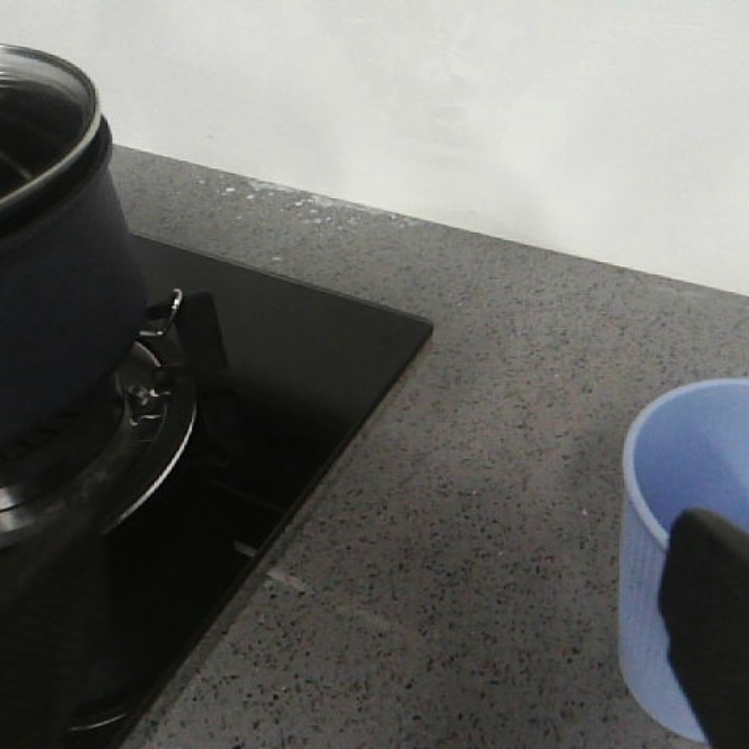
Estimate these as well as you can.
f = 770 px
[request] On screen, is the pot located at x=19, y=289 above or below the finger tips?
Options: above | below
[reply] above
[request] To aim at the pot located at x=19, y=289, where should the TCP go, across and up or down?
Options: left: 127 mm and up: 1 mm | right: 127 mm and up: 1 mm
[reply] left: 127 mm and up: 1 mm
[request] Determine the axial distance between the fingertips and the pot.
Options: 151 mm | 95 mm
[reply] 151 mm
